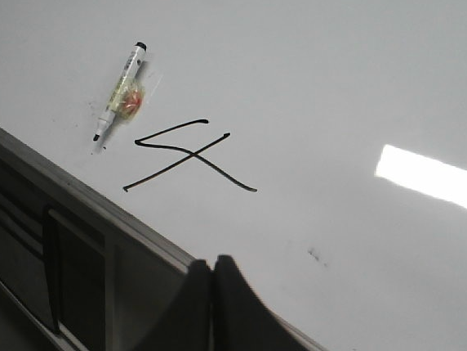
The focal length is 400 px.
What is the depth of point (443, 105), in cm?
34.1
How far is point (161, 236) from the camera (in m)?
0.39
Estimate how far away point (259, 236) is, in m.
0.36
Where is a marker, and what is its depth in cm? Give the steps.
Location: (133, 64)
Opposite edges: (94, 141), (143, 43)
Size in the image = √((143 - 94)² + (141 - 43)²) = 110 px
Actual size ≈ 13.0 cm
Depth = focal length × actual size / size in the image = 400 × 13.0 / 110 = 47.3 cm
